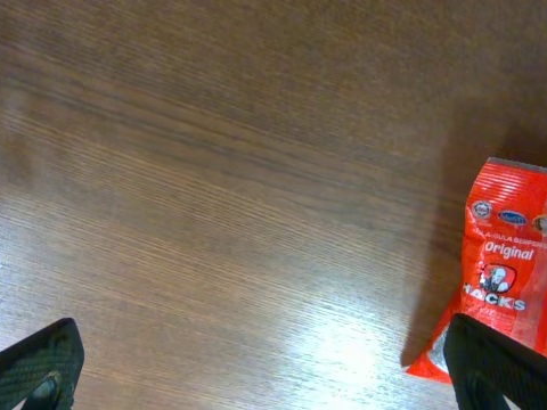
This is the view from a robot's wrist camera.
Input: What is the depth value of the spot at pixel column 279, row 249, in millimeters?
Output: Around 234 mm.
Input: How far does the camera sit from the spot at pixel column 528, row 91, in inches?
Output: The spot at pixel column 528, row 91 sits about 8.3 in away.
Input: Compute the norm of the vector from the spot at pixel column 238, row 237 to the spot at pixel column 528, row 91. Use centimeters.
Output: Roughly 18.7 cm in a straight line.
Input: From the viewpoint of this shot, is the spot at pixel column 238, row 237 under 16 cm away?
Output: Nope
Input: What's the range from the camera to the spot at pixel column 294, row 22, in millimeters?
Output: About 191 mm from the camera.
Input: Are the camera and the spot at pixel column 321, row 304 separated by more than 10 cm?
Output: Yep
